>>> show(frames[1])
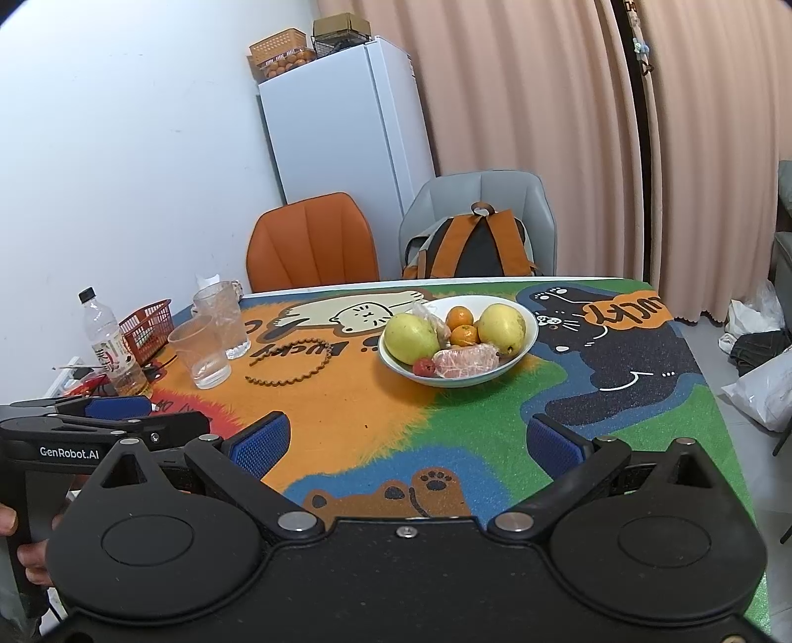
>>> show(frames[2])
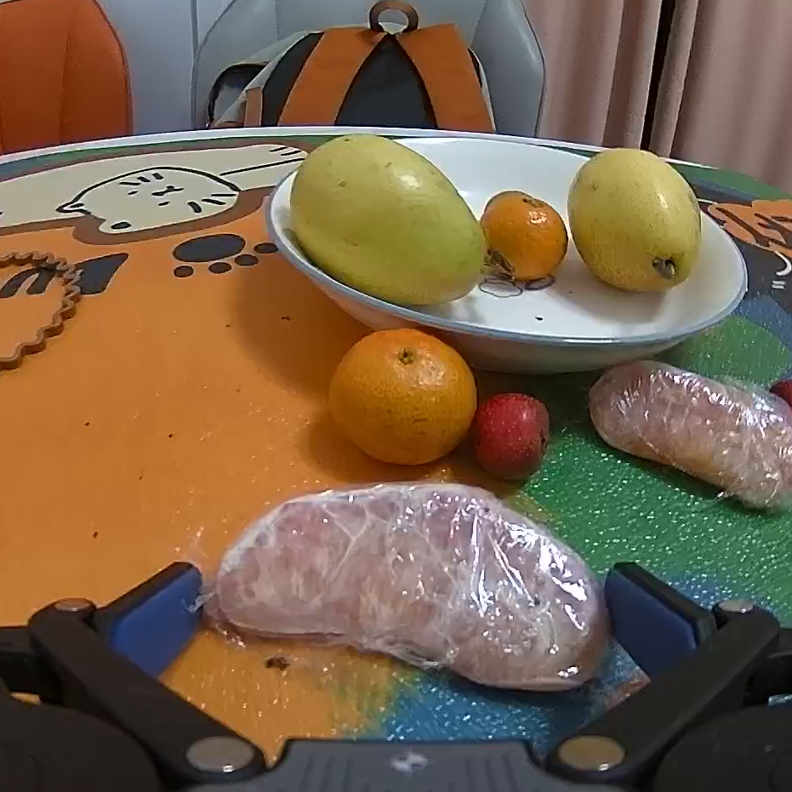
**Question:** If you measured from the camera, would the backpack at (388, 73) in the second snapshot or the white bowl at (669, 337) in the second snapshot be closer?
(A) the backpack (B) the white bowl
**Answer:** B

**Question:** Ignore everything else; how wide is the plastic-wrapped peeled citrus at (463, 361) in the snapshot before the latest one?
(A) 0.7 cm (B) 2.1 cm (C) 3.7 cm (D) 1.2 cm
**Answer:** C

